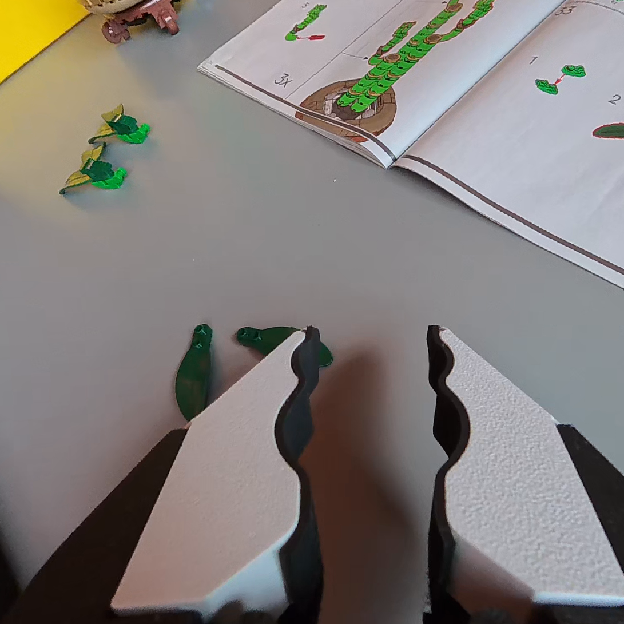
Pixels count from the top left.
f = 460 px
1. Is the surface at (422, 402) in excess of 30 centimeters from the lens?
No.
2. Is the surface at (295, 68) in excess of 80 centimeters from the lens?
No.
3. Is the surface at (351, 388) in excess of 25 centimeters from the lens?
No.
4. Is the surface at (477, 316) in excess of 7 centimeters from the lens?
Yes.
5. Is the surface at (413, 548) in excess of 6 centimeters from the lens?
Yes.
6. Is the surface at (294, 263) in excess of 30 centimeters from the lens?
No.
